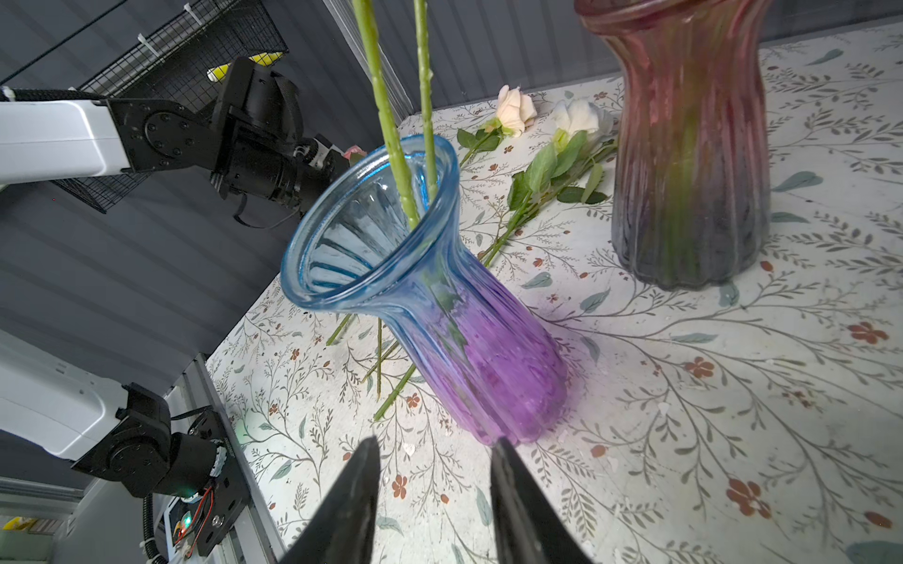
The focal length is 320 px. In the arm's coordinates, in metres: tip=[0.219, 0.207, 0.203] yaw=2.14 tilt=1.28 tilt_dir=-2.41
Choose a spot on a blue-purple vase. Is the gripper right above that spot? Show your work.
Blue-purple vase: at (469, 342)
Spot straight below the gripper: (565, 538)
Error right in the picture ~ -0.006 m
Error up in the picture ~ 0.072 m
Picture right, in the arm's axes = (cos(yaw), sin(yaw)) = (cos(2.14), sin(2.14)) = (-0.539, 0.842)
Picture up, in the arm's axes = (-sin(yaw), cos(yaw)) = (-0.842, -0.539)
Move = error right * picture right + error up * picture up = -0.006 * (-0.539, 0.842) + 0.072 * (-0.842, -0.539) = (-0.057, -0.044) m
Goal = tip + move = (0.219, 0.207) + (-0.057, -0.044) = (0.162, 0.163) m
Length of the move = sqrt((-0.057)**2 + (-0.044)**2) = 0.072 m
Lined up (within 0.02 m)? 0.072 >= 0.02, so no
